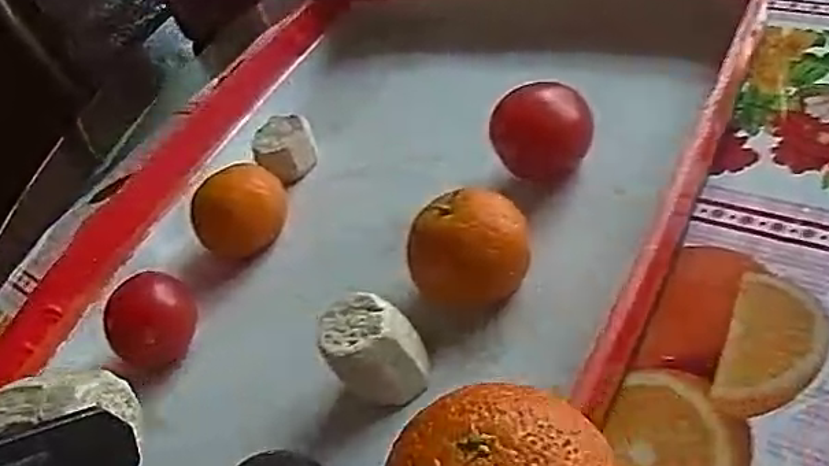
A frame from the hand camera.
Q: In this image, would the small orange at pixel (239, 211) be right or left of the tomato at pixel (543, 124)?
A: Left.
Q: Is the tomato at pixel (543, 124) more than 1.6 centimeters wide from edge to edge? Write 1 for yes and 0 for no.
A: 1
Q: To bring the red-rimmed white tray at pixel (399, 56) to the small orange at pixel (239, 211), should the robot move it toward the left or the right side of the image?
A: Left.
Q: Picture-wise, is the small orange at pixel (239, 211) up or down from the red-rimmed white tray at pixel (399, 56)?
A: Down.
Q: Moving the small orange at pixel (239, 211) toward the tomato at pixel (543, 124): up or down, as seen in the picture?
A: Up.
